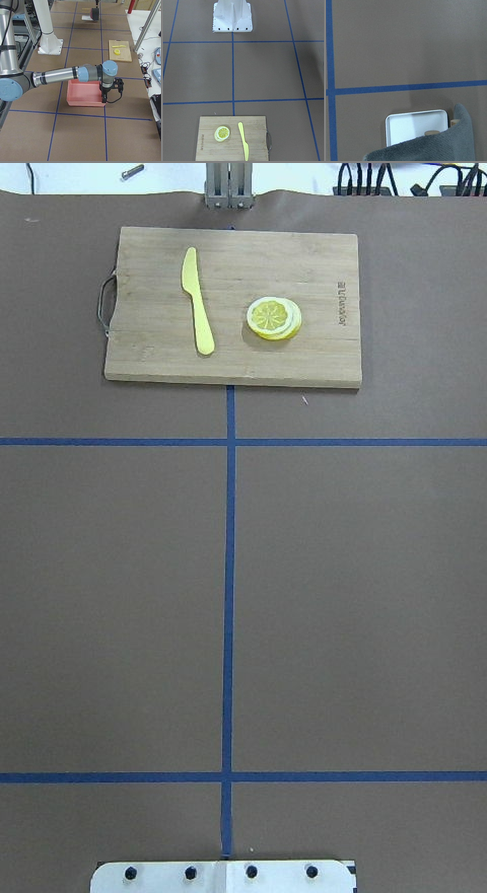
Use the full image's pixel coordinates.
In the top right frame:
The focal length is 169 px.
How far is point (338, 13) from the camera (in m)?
0.268
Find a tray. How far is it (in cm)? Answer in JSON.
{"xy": [414, 126], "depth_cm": 28.4}
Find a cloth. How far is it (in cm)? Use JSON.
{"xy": [435, 149], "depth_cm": 16.6}
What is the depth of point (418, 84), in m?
0.292
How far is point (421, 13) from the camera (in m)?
0.300
